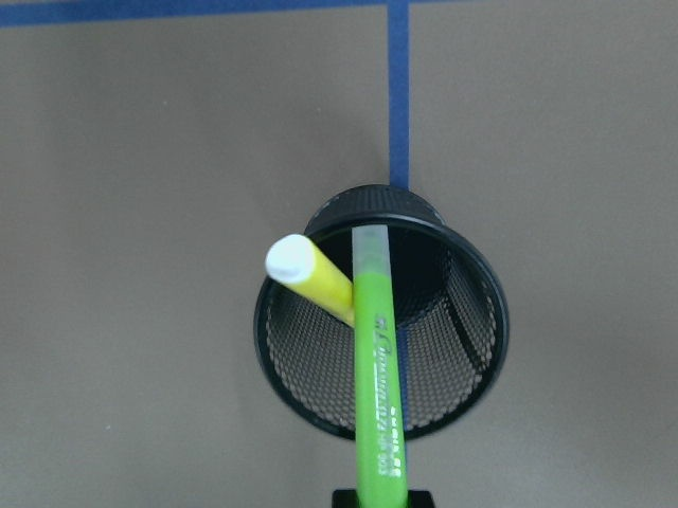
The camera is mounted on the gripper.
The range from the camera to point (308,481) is 31 cm.
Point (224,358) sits 29 cm from the camera.
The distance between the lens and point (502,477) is 30 cm.
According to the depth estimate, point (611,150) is 24 cm from the camera.
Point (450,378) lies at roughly 21 cm from the camera.
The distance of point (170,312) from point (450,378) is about 16 cm.
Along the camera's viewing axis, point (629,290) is 26 cm out.
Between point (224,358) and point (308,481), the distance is 10 cm.
